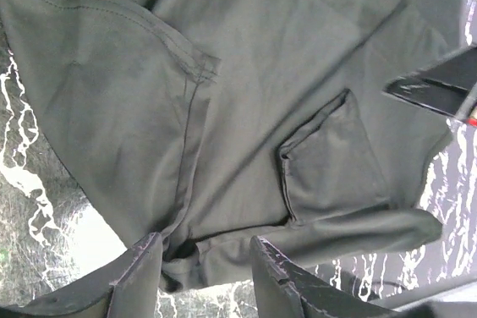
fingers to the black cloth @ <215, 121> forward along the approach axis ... 163 millimeters.
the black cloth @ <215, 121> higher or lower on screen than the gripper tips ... Higher.
